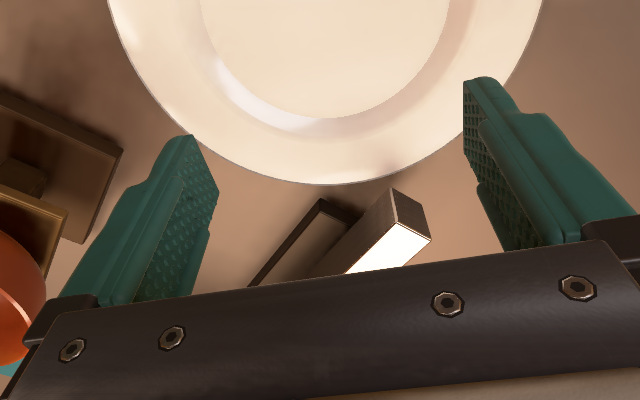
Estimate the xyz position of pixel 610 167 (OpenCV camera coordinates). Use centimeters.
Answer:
(21.2, -2.4, 30.2)

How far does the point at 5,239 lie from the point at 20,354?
0.231 feet

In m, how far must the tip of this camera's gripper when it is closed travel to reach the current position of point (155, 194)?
0.063

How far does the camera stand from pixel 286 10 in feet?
0.765

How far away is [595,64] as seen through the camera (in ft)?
0.838

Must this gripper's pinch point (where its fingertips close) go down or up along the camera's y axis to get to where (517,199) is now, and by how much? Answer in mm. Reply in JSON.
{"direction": "down", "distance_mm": 21}

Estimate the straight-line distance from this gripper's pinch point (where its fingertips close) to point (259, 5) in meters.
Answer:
0.124

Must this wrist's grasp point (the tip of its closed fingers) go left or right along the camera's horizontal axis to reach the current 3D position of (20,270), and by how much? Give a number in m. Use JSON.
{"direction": "left", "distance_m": 0.162}

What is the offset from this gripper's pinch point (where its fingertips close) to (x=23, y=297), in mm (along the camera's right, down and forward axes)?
(-157, 72, 63)

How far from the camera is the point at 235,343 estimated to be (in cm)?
6.3

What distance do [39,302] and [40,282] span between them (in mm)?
11

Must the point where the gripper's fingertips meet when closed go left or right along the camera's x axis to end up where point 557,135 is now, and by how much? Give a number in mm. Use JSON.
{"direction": "right", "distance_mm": 55}

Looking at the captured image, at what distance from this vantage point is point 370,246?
270 millimetres

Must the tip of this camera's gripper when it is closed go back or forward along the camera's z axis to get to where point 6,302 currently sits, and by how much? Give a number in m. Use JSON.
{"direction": "forward", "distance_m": 0.112}

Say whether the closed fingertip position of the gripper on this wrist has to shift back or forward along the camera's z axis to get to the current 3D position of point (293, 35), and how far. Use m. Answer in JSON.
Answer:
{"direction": "forward", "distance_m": 0.090}

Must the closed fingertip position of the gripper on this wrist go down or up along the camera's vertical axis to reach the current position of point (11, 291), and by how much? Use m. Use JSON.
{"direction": "down", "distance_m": 0.067}

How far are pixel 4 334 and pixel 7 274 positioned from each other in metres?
0.076

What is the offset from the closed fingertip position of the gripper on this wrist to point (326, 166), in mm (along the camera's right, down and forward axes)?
(1, -2, 132)

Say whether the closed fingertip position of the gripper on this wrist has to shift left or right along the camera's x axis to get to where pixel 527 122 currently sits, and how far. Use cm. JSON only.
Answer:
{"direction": "right", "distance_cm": 5.1}

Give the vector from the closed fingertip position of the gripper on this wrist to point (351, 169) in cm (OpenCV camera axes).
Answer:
(1.8, 0.0, 13.3)
